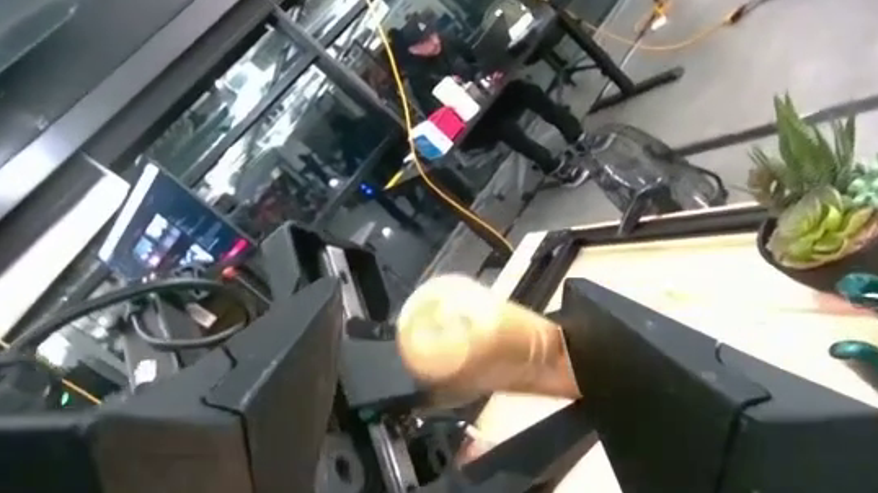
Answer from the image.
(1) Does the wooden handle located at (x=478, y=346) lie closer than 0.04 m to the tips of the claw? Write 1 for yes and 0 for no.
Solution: 1
